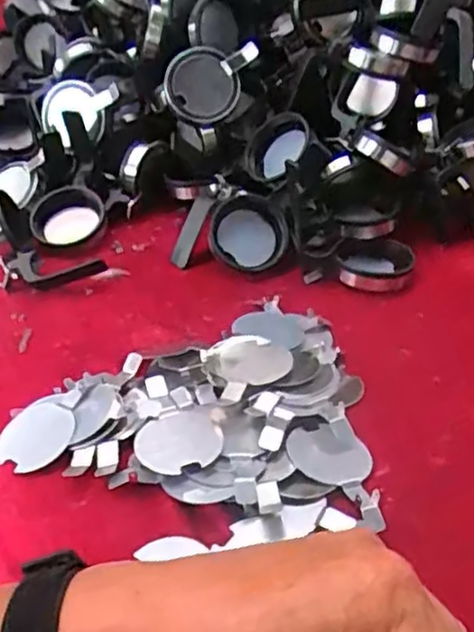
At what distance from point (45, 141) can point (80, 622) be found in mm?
559

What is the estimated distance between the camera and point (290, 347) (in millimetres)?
526

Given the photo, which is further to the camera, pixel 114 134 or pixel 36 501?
pixel 114 134

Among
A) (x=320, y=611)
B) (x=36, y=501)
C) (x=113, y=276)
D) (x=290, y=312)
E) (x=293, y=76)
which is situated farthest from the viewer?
(x=293, y=76)

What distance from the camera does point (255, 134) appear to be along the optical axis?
691mm

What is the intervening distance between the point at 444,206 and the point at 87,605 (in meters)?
0.516

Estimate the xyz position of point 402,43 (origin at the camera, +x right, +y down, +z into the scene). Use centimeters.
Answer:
(16.0, -26.4, 65.6)

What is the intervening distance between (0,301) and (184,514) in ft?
0.946

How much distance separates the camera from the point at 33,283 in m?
0.608

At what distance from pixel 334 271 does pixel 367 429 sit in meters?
0.189

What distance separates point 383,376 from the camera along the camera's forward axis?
0.514 meters

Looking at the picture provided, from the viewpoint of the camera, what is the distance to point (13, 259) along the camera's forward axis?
61.6 centimetres

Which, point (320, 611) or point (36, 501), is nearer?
point (320, 611)

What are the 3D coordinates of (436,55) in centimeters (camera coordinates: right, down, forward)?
(19.3, -25.2, 65.5)

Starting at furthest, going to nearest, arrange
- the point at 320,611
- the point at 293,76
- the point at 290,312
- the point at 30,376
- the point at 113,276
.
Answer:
the point at 293,76
the point at 113,276
the point at 290,312
the point at 30,376
the point at 320,611

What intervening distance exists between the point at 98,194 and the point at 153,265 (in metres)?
0.117

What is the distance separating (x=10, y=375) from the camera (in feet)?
1.692

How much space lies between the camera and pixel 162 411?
1.519ft

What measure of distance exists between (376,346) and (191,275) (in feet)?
0.608

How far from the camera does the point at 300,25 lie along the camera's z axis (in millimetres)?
665

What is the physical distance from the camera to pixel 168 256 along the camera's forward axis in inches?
25.93

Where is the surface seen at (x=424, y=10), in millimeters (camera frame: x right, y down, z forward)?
(176, -286, 634)
